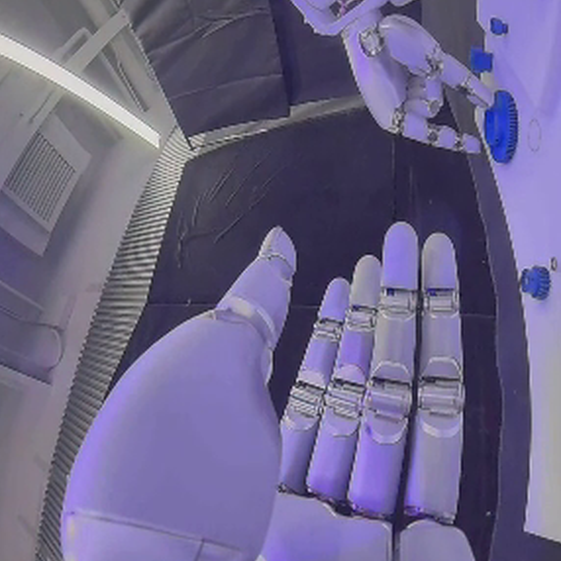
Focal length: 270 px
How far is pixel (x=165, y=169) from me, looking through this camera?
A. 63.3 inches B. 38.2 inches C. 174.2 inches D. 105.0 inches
A
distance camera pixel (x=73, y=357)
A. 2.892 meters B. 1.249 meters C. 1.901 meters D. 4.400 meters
B
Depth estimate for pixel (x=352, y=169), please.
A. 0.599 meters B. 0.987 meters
B
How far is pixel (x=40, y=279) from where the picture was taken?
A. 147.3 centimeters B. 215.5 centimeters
A
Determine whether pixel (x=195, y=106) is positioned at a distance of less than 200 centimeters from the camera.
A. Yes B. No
A
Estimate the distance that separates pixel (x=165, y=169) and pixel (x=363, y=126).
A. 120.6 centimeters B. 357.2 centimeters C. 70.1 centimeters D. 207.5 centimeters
A
